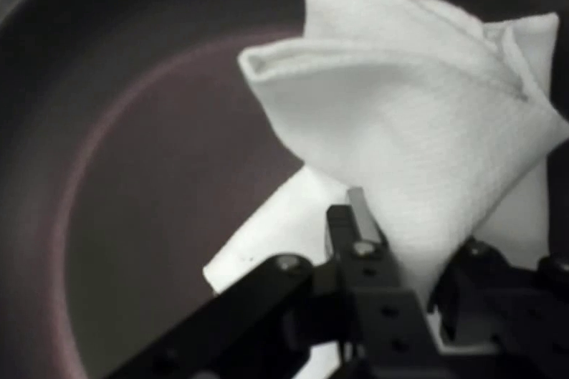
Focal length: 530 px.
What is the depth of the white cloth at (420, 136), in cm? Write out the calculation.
Physical size ≈ 7.8 cm
Endpoints: (265, 111), (543, 157)
Apparent size = √((543 − 265)² + (157 − 111)²) = 282 px
Depth = focal length × physical size ÷ apparent size = 530 × 7.8 ÷ 282 = 14.7 cm
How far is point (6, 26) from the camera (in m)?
0.203
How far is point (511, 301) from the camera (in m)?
0.101
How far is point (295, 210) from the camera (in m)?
0.178
